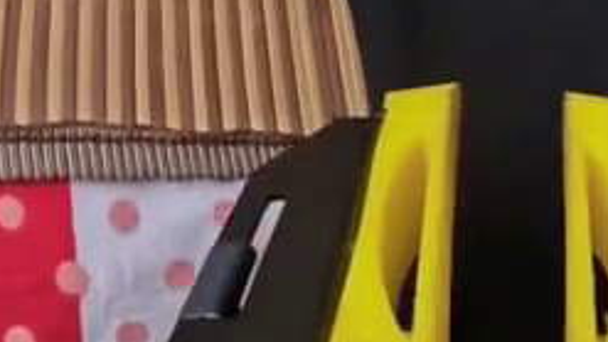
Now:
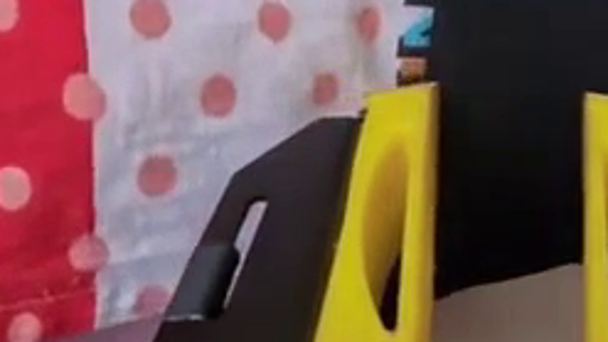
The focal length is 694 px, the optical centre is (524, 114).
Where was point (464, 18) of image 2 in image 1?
hidden
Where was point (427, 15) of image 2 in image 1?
hidden
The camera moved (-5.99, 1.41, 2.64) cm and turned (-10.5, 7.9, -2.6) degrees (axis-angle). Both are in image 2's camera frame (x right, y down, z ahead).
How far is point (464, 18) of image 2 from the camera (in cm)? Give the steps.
Match in image 1: hidden, so can't triangulate
Depth by eye ≈ 21.3 cm
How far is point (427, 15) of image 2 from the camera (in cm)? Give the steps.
Match in image 1: hidden, so can't triangulate
Depth by eye ≈ 21.0 cm
